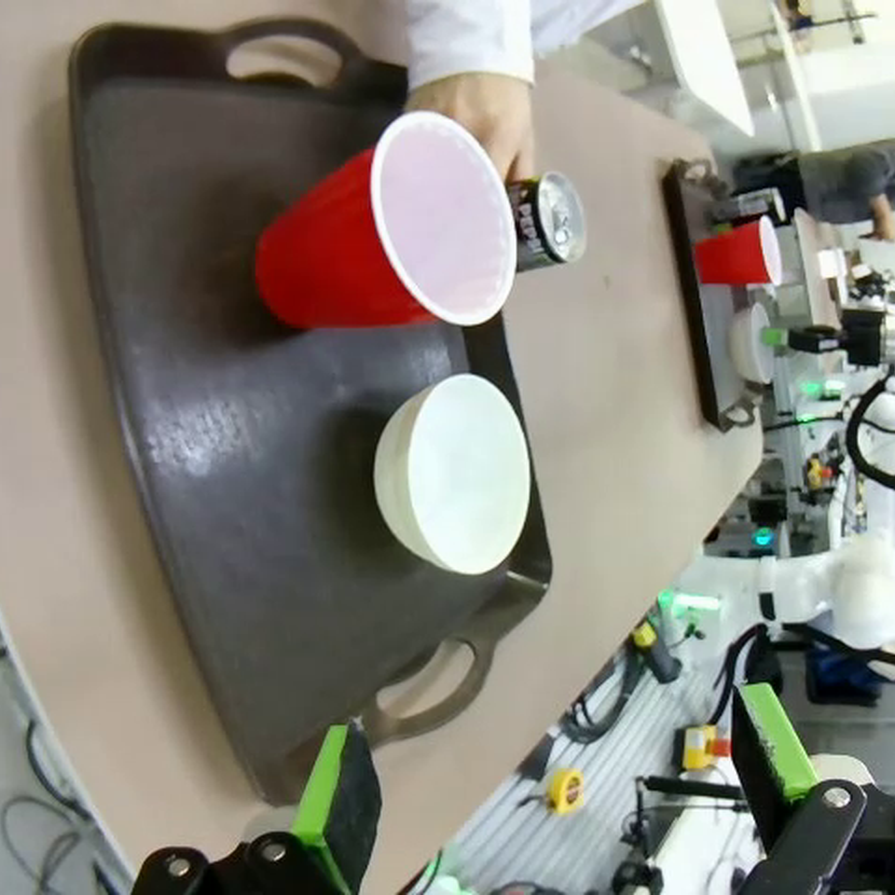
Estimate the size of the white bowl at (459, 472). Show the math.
Real span ≈ 10.5 cm
Edges: (452, 375), (452, 571)
Span in the image = 571 - 375 = 196 px
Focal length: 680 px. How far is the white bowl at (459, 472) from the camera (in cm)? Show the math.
Depth = focal length × real span / span in the image = 680 × 10.5 / 196 = 36.4 cm
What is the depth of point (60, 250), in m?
0.229
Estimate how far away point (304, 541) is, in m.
0.338
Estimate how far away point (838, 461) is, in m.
2.745
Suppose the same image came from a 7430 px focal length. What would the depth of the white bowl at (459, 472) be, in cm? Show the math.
Depth = focal length × real span / span in the image = 7430 × 10.5 / 196 = 398.0 cm
